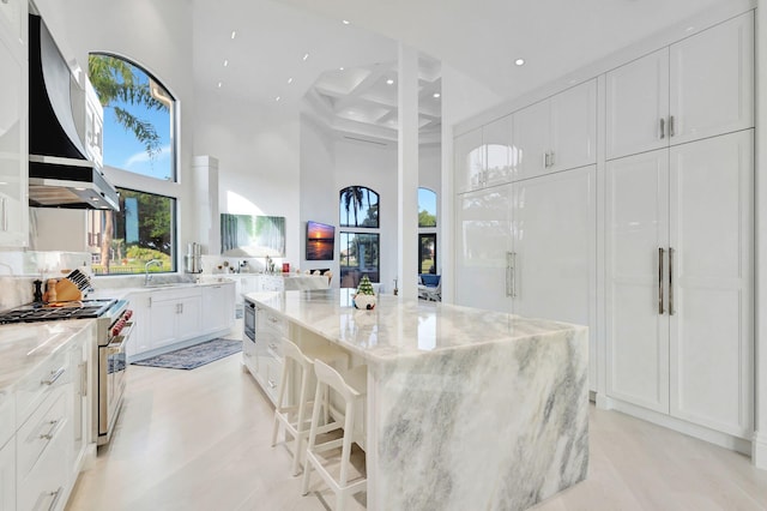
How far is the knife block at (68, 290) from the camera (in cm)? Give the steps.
Edge pixels: (55, 290), (81, 290)
Real size ≈ 20.1 cm
Apparent size = 81 - 55 = 26 px
Focal length ≈ 380 px
Depth = focal length · real size / apparent size = 380 · 20.1 / 26 = 293.8 cm
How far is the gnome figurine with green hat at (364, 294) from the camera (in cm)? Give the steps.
Edge pixels: (364, 275), (364, 309)
Real size ≈ 23.8 cm
Apparent size = 309 - 275 = 34 px
Depth = focal length · real size / apparent size = 380 · 23.8 / 34 = 266.0 cm
